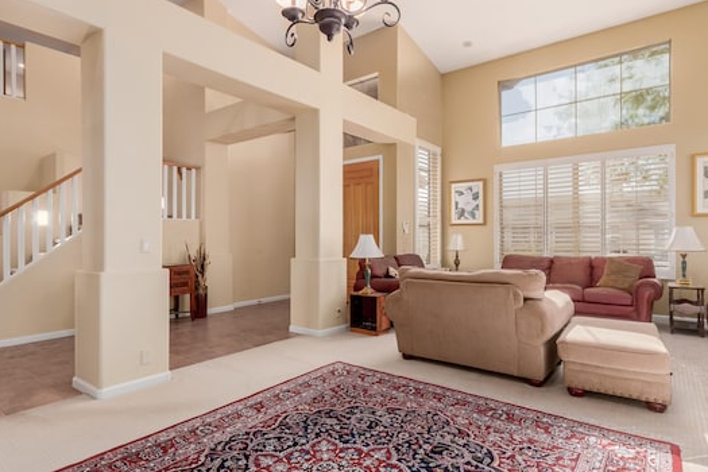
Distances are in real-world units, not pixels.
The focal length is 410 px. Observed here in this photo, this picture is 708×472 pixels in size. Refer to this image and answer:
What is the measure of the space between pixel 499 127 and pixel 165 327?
6.32 metres

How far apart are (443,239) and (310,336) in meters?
3.73

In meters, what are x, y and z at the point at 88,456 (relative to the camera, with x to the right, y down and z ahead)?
(-1.43, 1.19, 2.21)

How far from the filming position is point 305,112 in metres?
5.11

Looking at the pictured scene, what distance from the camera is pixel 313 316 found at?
5.09 metres

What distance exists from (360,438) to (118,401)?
1857mm

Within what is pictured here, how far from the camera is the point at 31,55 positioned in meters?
6.22

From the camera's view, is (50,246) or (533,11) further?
(533,11)

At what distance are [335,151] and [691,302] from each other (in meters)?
4.93

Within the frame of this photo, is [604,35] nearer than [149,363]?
No

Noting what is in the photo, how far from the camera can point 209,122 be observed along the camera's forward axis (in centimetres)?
652

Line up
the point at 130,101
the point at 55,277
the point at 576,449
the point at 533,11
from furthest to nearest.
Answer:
the point at 533,11 → the point at 55,277 → the point at 130,101 → the point at 576,449

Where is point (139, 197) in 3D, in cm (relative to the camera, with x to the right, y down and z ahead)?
(-170, -30, 327)

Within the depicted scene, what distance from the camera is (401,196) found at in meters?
6.81

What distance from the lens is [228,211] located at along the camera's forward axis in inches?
281

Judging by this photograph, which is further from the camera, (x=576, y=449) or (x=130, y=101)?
(x=130, y=101)

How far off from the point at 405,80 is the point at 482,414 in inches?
222

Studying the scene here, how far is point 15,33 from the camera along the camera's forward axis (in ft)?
24.3

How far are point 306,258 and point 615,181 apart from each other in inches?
189

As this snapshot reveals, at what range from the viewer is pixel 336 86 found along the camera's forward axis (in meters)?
5.33

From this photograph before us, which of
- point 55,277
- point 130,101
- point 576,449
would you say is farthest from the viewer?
point 55,277

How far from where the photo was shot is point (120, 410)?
2.82 m

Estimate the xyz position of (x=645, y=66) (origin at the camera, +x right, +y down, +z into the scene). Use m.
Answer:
(4.30, -2.49, 6.14)
